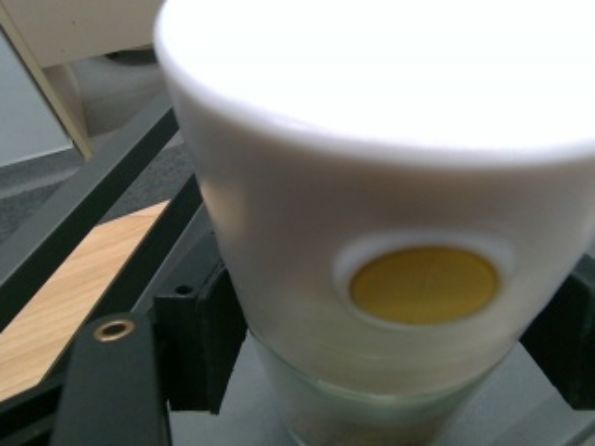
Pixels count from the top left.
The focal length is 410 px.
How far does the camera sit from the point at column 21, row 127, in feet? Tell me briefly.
Roughly 4.3 ft.

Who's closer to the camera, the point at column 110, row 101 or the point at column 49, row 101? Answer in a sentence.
The point at column 49, row 101 is nearer.

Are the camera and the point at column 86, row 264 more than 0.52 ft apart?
yes

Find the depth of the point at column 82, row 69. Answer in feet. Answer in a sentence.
The depth is 6.0 ft.

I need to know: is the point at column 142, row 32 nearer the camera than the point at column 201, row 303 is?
no

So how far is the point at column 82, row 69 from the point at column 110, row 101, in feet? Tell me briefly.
roughly 1.1 ft

